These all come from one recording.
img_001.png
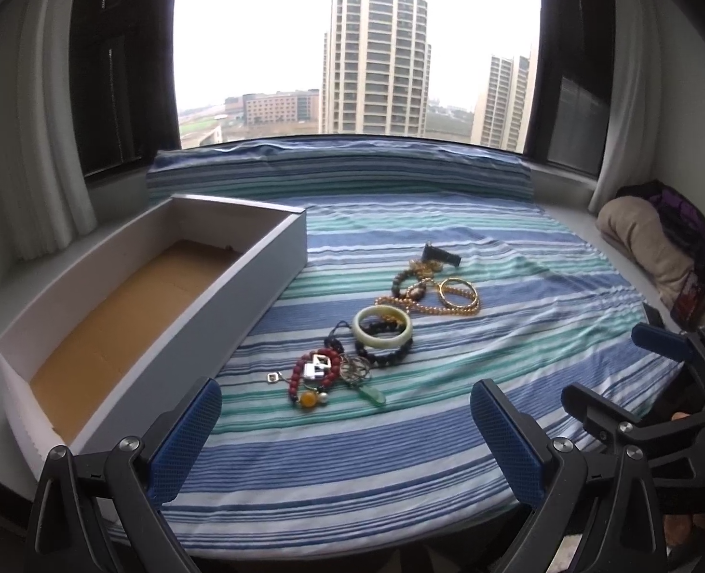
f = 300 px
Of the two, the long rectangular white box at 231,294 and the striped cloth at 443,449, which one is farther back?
The long rectangular white box
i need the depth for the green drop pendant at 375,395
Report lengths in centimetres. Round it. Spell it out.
Thirty-one centimetres
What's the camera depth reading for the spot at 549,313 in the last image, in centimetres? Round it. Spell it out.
Forty-four centimetres
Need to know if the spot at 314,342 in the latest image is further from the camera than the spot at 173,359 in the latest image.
Yes
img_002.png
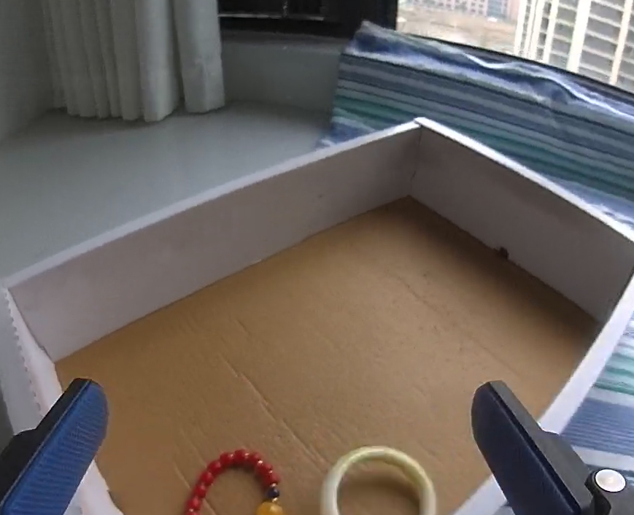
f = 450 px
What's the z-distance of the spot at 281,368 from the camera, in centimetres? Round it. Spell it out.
Thirty-five centimetres
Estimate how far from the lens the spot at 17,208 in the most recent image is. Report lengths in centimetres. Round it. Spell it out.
Fifty-three centimetres
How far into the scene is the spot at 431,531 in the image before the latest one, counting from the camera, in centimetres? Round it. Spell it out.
Twenty centimetres
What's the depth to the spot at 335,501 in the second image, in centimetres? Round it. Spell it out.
Twenty-six centimetres
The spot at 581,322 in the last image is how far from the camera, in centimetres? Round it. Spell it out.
Forty centimetres
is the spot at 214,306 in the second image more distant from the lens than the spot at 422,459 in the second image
Yes
